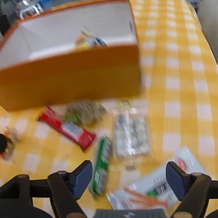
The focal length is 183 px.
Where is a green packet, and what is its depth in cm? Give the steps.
Position in the image: (102, 164)
Opposite edges: (95, 196), (106, 136)
Size in pixels = √((106 − 95)² + (196 − 136)²) = 61 px
True size ≈ 8.7 cm
Depth = focal length × true size / size in pixels = 183 × 8.7 / 61 = 26.1 cm
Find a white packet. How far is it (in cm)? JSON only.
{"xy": [151, 188], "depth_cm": 22.7}
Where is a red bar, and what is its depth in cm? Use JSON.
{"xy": [69, 128], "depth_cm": 27.8}
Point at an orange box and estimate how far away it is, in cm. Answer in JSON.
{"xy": [64, 79], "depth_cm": 26.8}
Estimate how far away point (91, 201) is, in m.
0.240
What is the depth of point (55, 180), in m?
0.085
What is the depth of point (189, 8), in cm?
54.3
